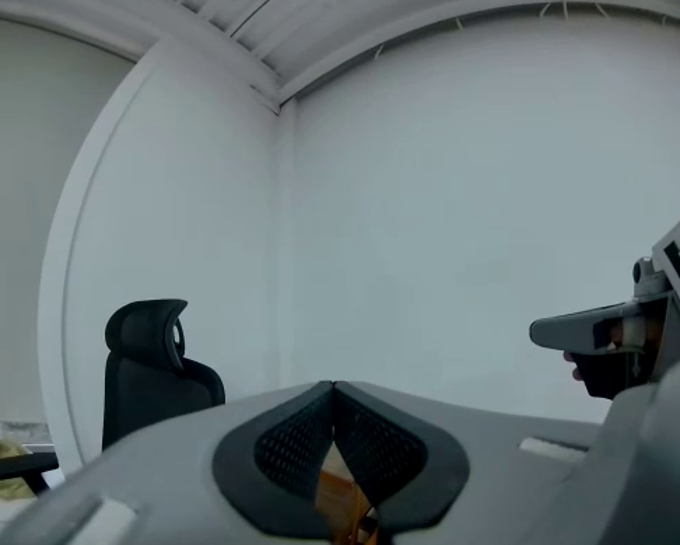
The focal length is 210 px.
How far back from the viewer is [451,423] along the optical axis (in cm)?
6.0

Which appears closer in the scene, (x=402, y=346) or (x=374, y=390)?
(x=374, y=390)

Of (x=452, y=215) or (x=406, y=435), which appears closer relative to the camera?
(x=406, y=435)

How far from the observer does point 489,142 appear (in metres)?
0.601

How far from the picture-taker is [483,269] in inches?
22.72

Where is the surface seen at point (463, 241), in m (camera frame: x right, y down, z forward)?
(0.394, -0.100, 0.621)

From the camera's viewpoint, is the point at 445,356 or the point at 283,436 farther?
the point at 445,356

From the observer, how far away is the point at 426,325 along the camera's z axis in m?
0.646

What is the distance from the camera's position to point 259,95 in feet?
4.302

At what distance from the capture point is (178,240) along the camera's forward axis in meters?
0.781

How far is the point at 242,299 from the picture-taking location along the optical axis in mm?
983

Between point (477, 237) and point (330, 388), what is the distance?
68.6cm

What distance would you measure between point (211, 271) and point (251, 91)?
140.6cm

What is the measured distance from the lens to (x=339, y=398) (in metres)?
0.093

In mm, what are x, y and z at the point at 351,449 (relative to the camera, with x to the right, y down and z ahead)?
(7, 87, 86)

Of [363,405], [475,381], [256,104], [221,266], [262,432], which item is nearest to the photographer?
[262,432]

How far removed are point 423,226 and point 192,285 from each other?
3.136ft

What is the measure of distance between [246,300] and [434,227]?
89.5 cm

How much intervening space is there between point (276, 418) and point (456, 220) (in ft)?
2.431

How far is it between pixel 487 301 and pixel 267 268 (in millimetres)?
1027

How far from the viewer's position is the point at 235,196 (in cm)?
105.2

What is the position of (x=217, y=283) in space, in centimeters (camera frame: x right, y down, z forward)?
(-56.8, 4.9, 89.8)

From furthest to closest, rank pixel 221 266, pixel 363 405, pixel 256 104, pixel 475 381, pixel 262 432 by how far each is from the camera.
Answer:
pixel 256 104 > pixel 221 266 > pixel 475 381 > pixel 363 405 > pixel 262 432
